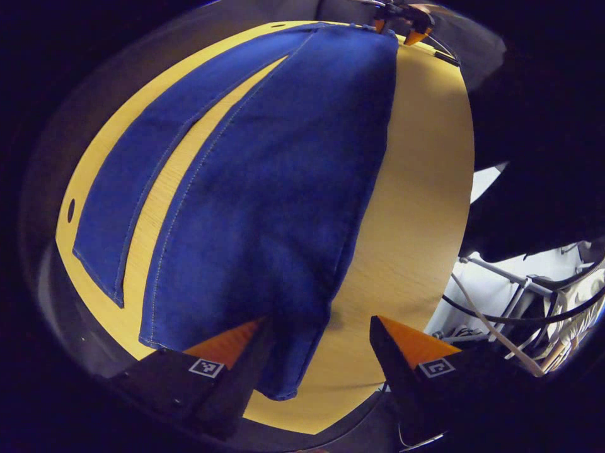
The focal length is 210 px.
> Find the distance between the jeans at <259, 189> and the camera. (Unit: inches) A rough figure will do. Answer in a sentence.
The z-distance from the camera to the jeans at <259, 189> is 7 inches.
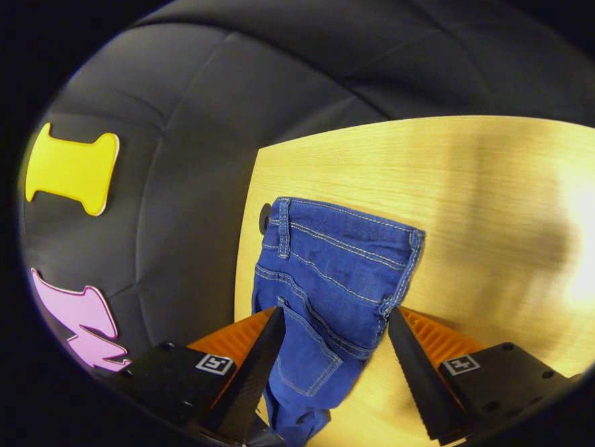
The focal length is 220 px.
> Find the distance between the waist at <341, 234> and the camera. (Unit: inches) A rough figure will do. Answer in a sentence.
The z-distance from the camera to the waist at <341, 234> is 6 inches.
